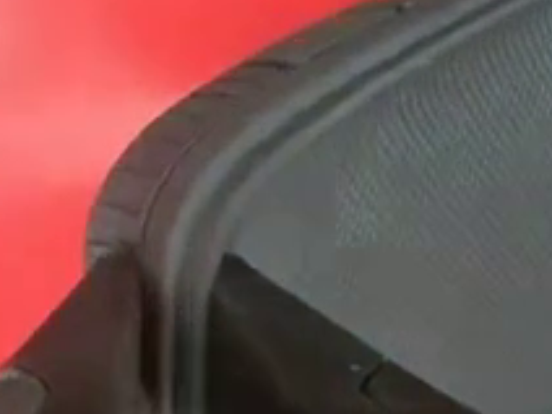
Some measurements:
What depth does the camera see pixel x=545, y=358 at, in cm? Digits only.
22.1
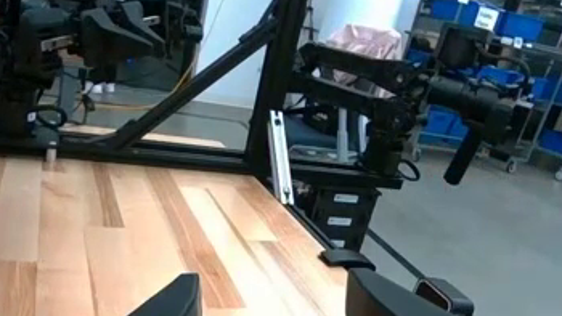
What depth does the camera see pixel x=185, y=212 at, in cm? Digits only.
63.6
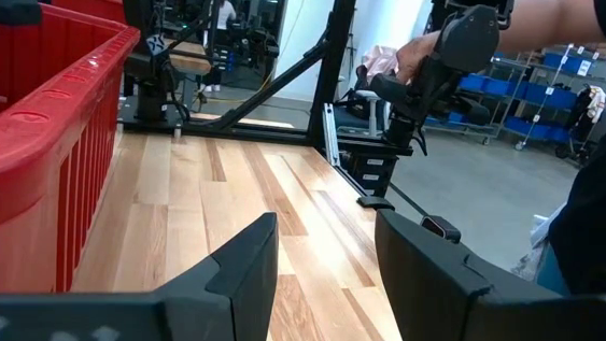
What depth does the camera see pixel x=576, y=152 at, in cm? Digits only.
513.0
